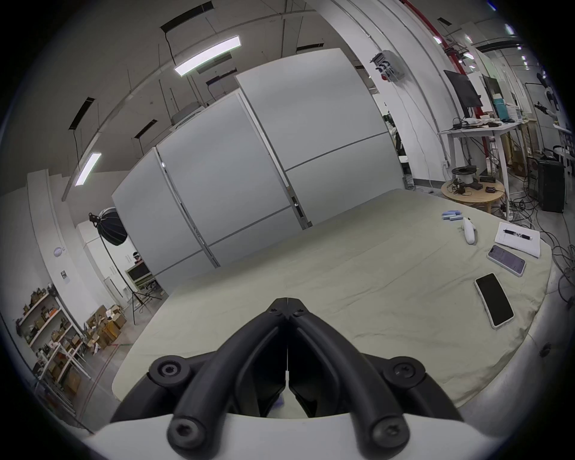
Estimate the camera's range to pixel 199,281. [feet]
roughly 4.0 feet
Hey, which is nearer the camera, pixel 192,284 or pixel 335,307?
pixel 335,307
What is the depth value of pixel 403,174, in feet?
roughly 5.0 feet
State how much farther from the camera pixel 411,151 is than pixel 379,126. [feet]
roughly 1.6 feet
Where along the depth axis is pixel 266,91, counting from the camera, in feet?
roughly 4.1 feet
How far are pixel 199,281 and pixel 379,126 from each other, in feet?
roughly 7.2 feet
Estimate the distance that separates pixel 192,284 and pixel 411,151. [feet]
roughly 10.0 feet
